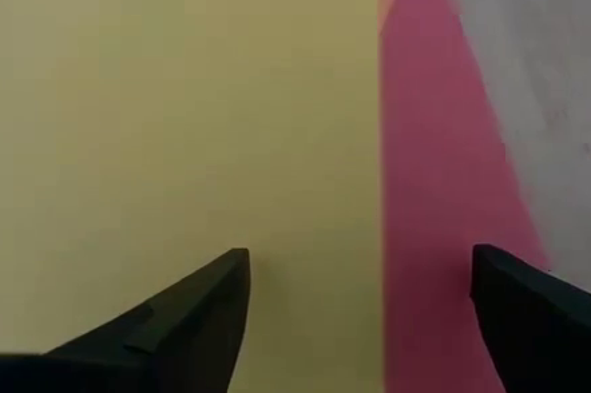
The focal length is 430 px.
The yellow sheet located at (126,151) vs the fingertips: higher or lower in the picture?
higher
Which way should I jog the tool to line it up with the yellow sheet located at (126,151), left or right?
left
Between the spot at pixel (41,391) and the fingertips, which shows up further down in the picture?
the spot at pixel (41,391)
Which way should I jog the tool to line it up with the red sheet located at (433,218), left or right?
right
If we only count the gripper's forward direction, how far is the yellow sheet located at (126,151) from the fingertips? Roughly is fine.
around 3 cm
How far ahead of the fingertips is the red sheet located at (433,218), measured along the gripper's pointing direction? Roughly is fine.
around 1 cm
